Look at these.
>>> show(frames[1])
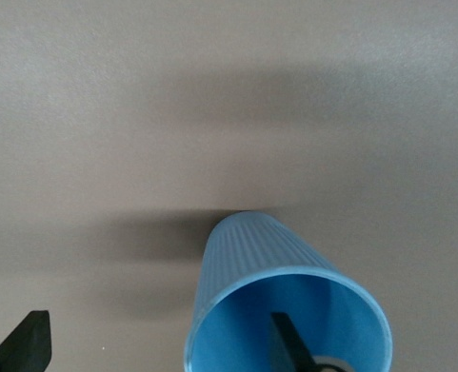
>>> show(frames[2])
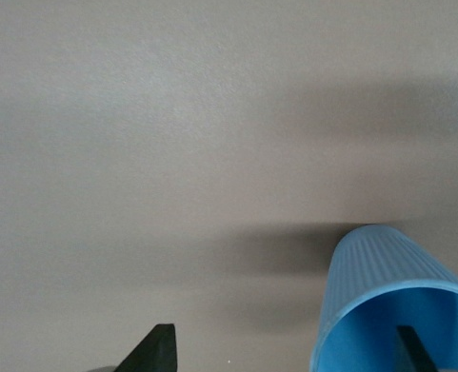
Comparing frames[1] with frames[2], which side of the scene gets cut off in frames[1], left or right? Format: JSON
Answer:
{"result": "left"}
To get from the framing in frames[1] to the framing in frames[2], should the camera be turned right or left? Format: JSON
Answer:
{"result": "left"}
